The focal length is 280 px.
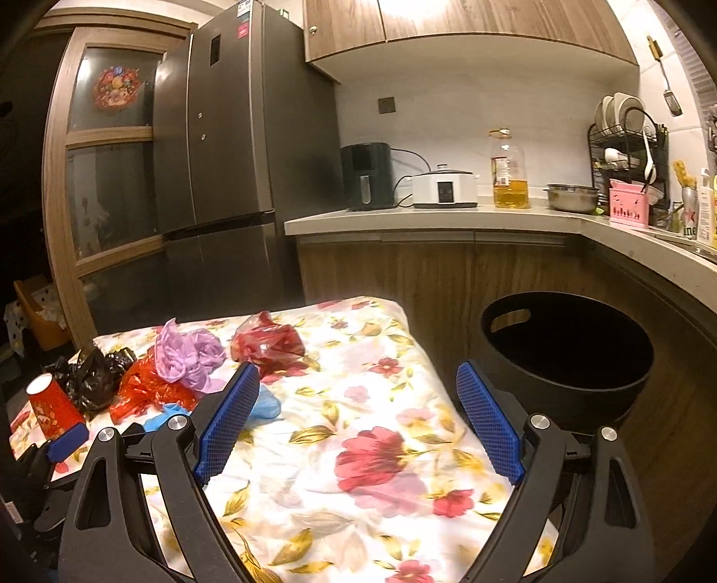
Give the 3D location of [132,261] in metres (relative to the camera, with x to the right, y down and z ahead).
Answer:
(-1.108, -0.156, 1.029)

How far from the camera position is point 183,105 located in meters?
0.81

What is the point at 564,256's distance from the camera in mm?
666

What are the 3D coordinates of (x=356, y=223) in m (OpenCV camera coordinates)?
(0.000, -0.225, 0.869)

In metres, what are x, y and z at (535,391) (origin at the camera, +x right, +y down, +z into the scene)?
(0.145, 0.080, 0.181)

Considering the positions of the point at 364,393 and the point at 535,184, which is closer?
the point at 364,393

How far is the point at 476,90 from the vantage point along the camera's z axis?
1000 millimetres

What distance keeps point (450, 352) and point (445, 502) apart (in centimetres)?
80.2

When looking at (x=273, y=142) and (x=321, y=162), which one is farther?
(x=321, y=162)

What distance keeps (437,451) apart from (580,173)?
1.47m

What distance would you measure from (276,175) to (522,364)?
3.057ft

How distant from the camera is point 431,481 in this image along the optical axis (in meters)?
0.18

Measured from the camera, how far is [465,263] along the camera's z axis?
2.627ft

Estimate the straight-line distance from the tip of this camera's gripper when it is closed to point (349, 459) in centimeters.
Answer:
14.2

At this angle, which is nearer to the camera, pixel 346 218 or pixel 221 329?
pixel 221 329

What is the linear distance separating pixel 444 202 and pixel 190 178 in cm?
102.0

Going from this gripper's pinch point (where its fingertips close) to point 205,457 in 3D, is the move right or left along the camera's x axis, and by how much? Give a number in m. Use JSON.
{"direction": "left", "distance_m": 0.044}

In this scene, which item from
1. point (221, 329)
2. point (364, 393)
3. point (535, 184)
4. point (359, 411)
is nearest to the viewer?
point (359, 411)

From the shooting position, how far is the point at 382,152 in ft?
3.67

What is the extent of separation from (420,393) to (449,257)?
603 mm

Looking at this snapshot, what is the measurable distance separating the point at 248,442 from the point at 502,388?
245 mm

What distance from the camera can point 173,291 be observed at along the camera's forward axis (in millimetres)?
1220

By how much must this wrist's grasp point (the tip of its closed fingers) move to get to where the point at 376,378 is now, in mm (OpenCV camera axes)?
(23, 70, 207)

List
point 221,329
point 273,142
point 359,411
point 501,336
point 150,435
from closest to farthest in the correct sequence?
point 150,435
point 359,411
point 501,336
point 221,329
point 273,142

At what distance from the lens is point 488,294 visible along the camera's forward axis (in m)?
0.80

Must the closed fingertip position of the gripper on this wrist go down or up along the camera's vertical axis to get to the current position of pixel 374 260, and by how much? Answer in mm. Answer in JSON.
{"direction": "up", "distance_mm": 144}

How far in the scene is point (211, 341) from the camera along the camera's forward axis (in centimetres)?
36.6
